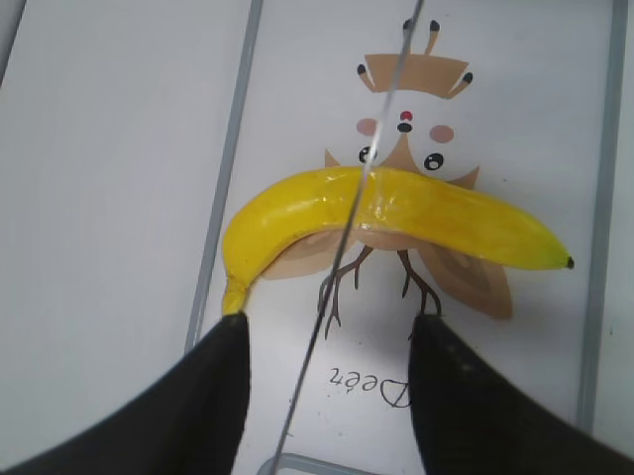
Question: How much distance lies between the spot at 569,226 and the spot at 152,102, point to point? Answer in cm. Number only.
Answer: 26.2

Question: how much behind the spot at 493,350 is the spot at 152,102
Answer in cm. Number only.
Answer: 6.1

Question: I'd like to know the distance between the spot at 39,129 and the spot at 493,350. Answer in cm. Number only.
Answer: 31.9

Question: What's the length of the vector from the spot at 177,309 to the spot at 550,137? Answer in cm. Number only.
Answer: 23.6

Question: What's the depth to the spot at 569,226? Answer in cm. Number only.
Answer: 26.1

